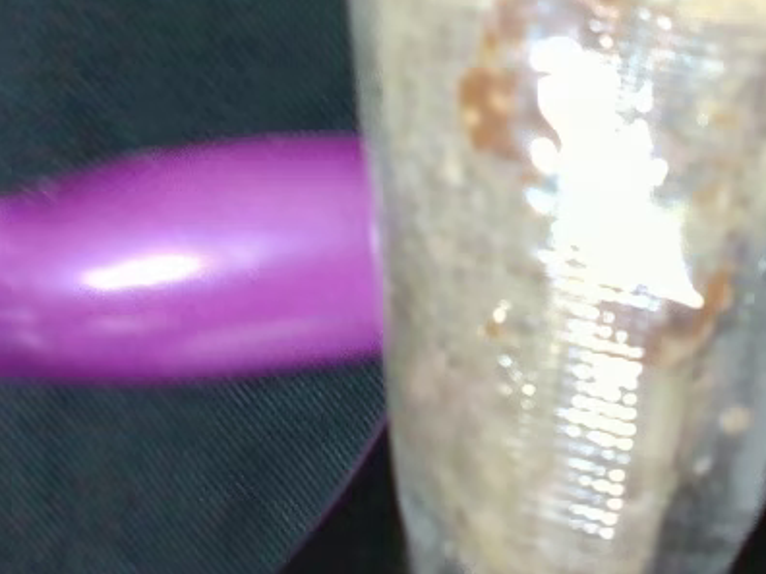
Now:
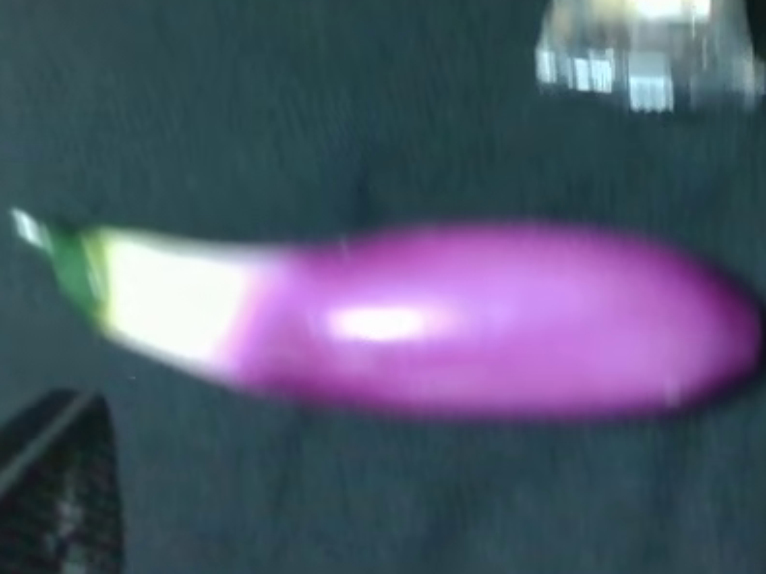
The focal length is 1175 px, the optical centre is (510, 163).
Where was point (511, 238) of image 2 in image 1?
[248, 149]
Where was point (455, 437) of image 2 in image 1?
[232, 382]
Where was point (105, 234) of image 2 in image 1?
out of view
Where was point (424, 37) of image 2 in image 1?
out of view
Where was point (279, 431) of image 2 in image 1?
[23, 402]
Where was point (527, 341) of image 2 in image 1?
[279, 269]
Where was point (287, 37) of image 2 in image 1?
out of view
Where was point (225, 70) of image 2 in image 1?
out of view
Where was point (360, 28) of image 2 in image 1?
out of view
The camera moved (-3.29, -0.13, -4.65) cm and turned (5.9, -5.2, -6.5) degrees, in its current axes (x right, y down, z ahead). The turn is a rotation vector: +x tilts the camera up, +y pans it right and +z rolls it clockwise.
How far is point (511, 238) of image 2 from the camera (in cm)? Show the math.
Same point in image 1: (248, 149)
Lens distortion: small
Corrected for the turn = (248, 149) rotated by (-5.9, 5.2, 6.5) degrees = (354, 246)
Shift in x = 354 − 511 = -157 px
Pixels from centre = 354 − 510 = -156 px
Depth = (focal length × move right − pixels from centre × move ahead) / shift = (1175 × (-3.29) − (-156) × (-4.65)) / (-157) = (-3865.75 − 725.4) / (-157) = -4591.15 / (-157) = 29.2 cm
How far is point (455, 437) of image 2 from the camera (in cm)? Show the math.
Same point in image 1: (232, 382)
Lens distortion: small
Corrected for the turn = (232, 382) rotated by (-5.9, 5.2, 6.5) degrees = (307, 477)
Shift in x = 307 − 455 = -148 px
Pixels from centre = 307 − 510 = -203 px
Depth = (focal length × move right − pixels from centre × move ahead) / shift = (1175 × (-3.29) − (-203) × (-4.65)) / (-148) = (-3865.75 − 943.95) / (-148) = -4809.7 / (-148) = 32.5 cm
